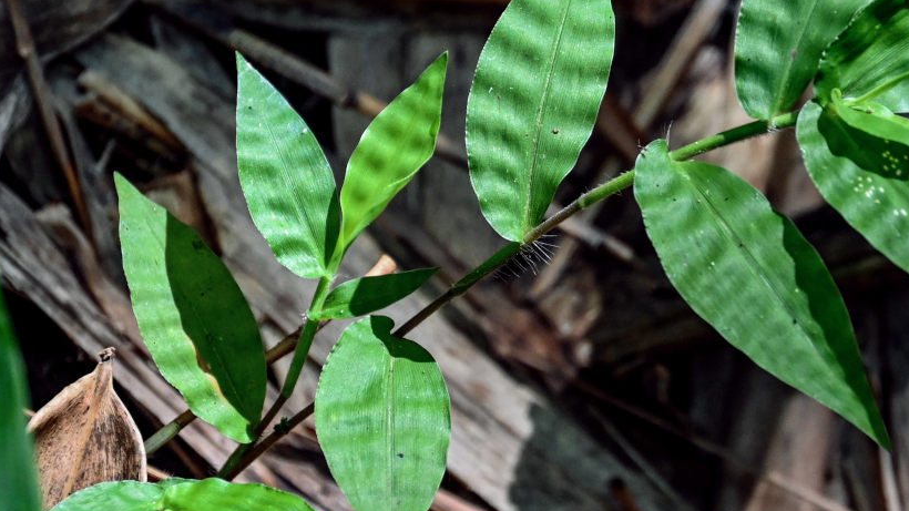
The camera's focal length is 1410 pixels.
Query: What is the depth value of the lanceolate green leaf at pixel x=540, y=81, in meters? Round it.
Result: approximately 0.18 m
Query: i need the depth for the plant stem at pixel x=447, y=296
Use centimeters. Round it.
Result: approximately 18 cm
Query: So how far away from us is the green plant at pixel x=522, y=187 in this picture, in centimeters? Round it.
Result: approximately 18 cm
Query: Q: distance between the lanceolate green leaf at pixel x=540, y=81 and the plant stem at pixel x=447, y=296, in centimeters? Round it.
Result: approximately 3 cm
